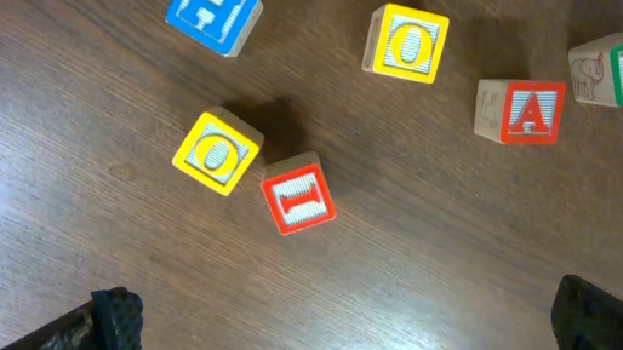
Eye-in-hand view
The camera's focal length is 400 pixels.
Compute the norm of the vector from the point at x=321, y=87 to the cube near x=521, y=109. (Unit: millimeters) Digits only.
100
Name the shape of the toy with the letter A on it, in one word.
Cube
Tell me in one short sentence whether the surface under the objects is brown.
Yes, the surface is brown.
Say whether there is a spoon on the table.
No, there is no spoon on the table.
